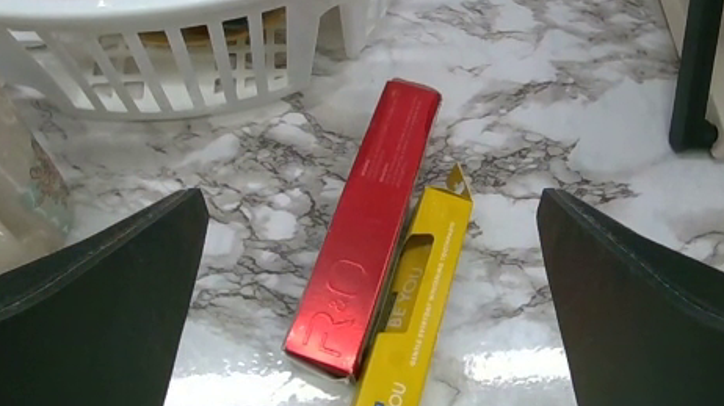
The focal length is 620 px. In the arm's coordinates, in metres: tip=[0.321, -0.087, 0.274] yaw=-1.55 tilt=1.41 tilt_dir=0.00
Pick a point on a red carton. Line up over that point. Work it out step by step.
Red carton: at (336, 315)
Going straight down, the gripper lands at: (337, 359)
Offset right in the image ≈ -0.002 m
Offset up in the image ≈ 0.023 m
Image right, in the arm's axes = (cos(yaw), sin(yaw)) = (cos(-1.55), sin(-1.55)) = (0.021, -1.000)
Image up, in the arm's axes = (-sin(yaw), cos(yaw)) = (1.000, 0.021)
Move = offset right × image right + offset up × image up = -0.002 × (0.021, -1.000) + 0.023 × (1.000, 0.021) = (0.023, 0.002) m
New position = tip + move = (0.321, -0.087) + (0.023, 0.002) = (0.344, -0.085) m
Distance to move = √(0.023² + 0.002²) = 0.023 m
Lined up before moving (within 0.02 m)? 0.023 ≥ 0.02, so no
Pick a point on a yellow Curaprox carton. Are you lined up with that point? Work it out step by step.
Yellow Curaprox carton: at (384, 402)
Going straight down, the gripper lands at: (337, 359)
Offset right in the image ≈ 0.027 m
Offset up in the image ≈ -0.021 m
Image right, in the arm's axes = (cos(yaw), sin(yaw)) = (cos(-1.55), sin(-1.55)) = (0.021, -1.000)
Image up, in the arm's axes = (-sin(yaw), cos(yaw)) = (1.000, 0.021)
Move = offset right × image right + offset up × image up = 0.027 × (0.021, -1.000) + (-0.021) × (1.000, 0.021) = (-0.020, -0.027) m
New position = tip + move = (0.321, -0.087) + (-0.020, -0.027) = (0.301, -0.114) m
Distance to move = √((-0.020)² + (-0.027)²) = 0.034 m
Lined up (within 0.02 m)? 0.034 ≥ 0.02, so no
